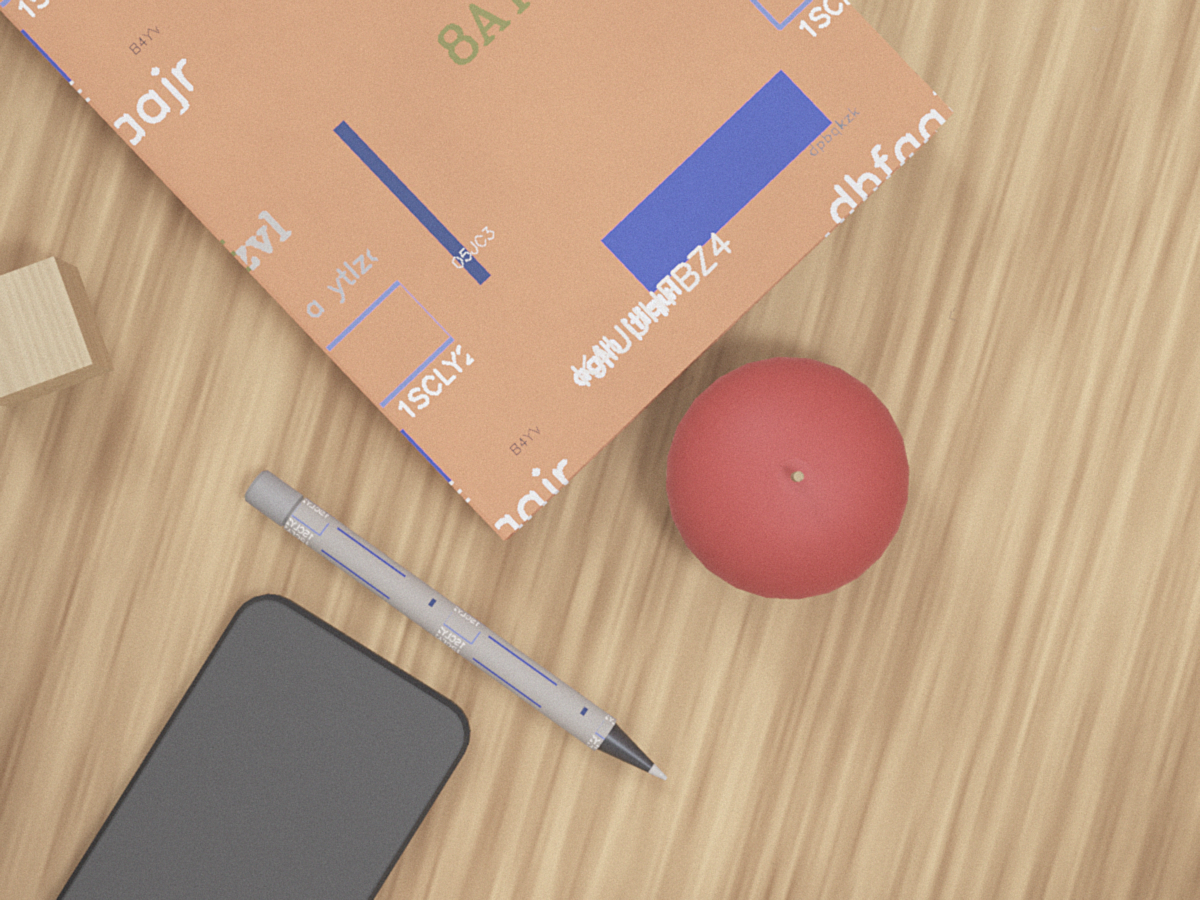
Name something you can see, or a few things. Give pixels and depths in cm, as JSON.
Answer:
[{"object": "pen", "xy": [444, 620], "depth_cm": 67.7}]

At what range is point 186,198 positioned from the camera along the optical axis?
65.5cm

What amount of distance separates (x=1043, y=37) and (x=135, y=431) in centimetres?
27.1

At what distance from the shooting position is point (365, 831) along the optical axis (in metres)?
0.678

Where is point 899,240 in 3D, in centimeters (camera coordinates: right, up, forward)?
(8.2, 5.7, 69.0)

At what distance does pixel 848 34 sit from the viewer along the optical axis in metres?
0.656

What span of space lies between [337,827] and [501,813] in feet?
0.147

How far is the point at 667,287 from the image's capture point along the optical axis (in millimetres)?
655

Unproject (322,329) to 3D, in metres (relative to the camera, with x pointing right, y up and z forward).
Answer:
(-0.072, 0.031, 0.655)

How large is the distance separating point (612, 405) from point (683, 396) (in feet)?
0.131

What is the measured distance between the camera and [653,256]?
2.149ft

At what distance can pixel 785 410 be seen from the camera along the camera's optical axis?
0.634 metres

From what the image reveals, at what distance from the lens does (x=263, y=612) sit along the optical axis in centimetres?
67.9

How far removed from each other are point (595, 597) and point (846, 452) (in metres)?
0.093

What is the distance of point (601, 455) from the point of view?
0.688m
